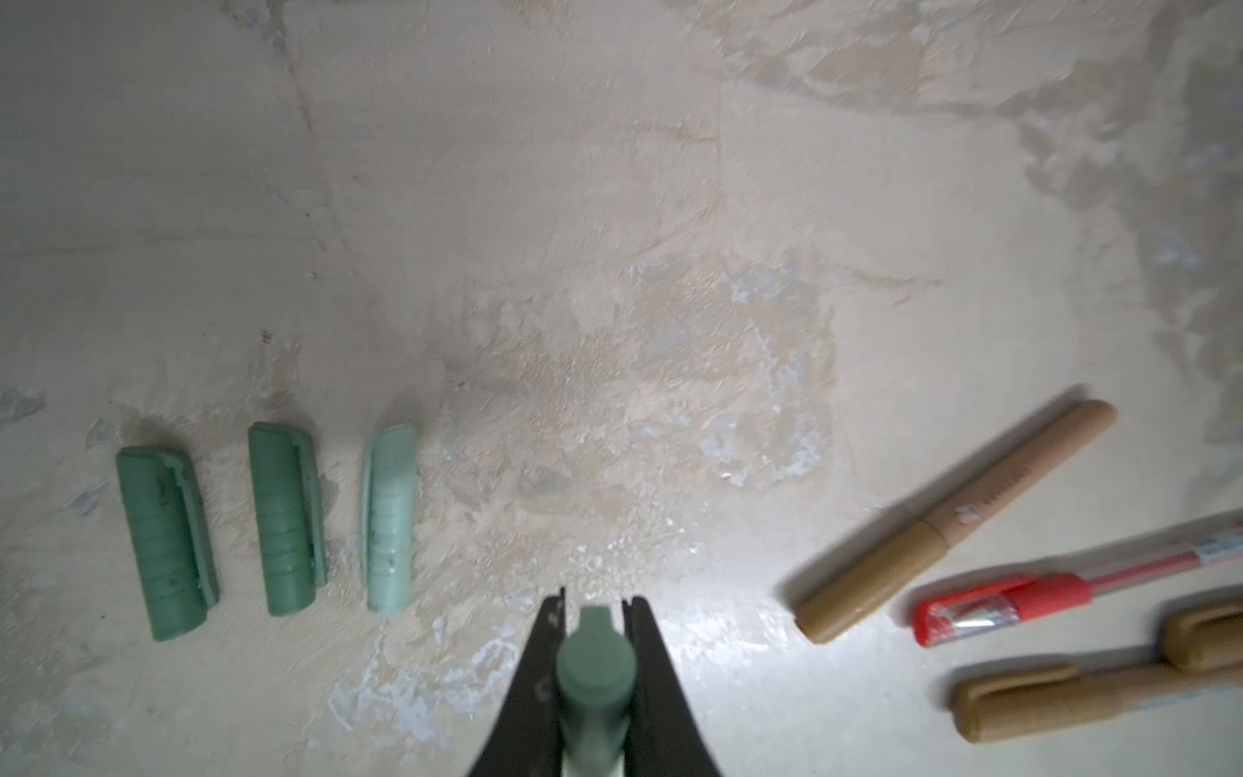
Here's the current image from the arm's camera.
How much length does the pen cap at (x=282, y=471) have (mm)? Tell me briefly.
Roughly 57 mm at its longest.

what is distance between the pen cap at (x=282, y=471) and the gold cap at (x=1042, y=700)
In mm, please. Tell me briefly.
Close to 280 mm.

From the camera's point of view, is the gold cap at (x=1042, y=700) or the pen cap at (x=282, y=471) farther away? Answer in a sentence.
The gold cap is more distant.

